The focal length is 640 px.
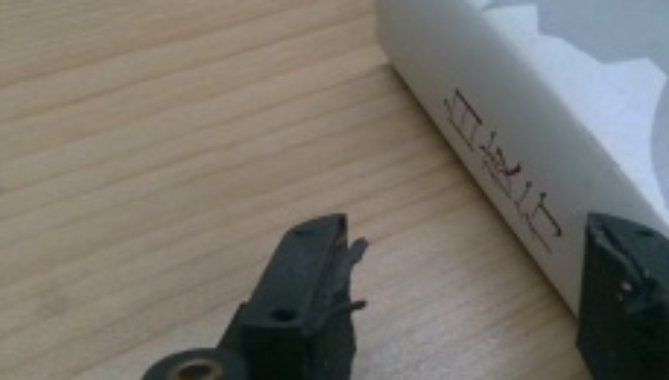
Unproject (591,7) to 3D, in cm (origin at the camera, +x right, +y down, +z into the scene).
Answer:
(4.1, -2.9, 10.0)

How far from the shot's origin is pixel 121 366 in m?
0.118

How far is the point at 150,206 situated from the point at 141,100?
0.099ft

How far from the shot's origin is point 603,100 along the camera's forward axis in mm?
89

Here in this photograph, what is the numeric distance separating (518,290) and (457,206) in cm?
2.4

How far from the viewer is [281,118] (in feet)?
0.503

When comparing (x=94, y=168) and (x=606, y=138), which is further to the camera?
(x=94, y=168)

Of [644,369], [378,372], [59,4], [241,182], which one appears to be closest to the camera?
[644,369]

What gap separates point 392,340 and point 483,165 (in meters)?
0.038

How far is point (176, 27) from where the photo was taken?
170mm

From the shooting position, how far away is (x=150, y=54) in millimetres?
164

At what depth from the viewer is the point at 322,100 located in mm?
157

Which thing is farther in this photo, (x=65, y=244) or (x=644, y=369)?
(x=65, y=244)

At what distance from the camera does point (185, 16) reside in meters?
0.173

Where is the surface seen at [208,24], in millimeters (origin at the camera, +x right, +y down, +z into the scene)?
(-32, -42, 171)

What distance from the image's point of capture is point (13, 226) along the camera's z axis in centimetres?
13.5

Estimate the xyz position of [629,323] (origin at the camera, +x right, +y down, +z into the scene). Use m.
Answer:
(0.037, 0.017, 0.076)

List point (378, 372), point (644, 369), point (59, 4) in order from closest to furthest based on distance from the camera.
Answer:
point (644, 369) → point (378, 372) → point (59, 4)

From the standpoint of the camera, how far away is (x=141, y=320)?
123mm

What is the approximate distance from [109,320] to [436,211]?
0.070 metres

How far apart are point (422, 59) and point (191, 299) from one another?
0.213 feet
